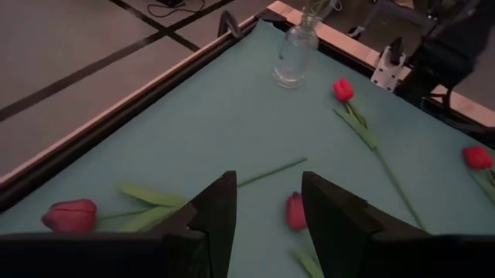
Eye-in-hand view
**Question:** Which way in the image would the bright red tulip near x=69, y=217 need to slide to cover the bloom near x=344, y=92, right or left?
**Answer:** right

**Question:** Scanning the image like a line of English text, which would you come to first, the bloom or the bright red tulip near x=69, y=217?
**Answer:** the bright red tulip

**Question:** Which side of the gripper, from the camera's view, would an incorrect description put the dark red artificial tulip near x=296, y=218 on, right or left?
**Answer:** left

